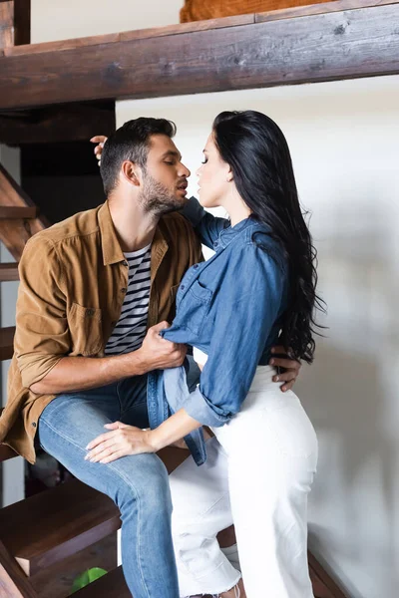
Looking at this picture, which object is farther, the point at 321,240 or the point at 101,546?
the point at 101,546

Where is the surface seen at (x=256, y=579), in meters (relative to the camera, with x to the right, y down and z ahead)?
(0.15, 0.72, 2.01)

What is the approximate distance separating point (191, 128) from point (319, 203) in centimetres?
63

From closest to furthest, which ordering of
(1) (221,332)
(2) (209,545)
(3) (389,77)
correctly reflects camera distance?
1. (1) (221,332)
2. (2) (209,545)
3. (3) (389,77)

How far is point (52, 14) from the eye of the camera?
4055mm

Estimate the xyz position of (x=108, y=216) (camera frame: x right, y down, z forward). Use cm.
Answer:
(-26, -24, 226)

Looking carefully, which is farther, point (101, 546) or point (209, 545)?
point (101, 546)

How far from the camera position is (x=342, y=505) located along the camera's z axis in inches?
122

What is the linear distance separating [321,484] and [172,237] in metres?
1.30

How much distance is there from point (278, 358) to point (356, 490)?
1157 mm

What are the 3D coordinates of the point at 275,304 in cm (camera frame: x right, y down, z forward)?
(19, 1, 190)

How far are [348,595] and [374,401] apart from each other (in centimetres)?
84

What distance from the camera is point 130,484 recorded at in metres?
1.95

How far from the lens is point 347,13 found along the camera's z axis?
2123 mm

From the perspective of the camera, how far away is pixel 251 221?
1974mm

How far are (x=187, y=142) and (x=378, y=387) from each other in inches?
48.7

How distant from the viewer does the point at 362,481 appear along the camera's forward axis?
3.03 meters

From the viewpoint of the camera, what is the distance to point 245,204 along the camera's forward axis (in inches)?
79.3

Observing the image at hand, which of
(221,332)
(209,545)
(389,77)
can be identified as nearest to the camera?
(221,332)

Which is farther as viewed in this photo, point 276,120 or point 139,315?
point 276,120

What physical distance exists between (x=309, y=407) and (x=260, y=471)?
119 cm

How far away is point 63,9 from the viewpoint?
13.2ft

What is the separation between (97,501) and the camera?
2.32 metres
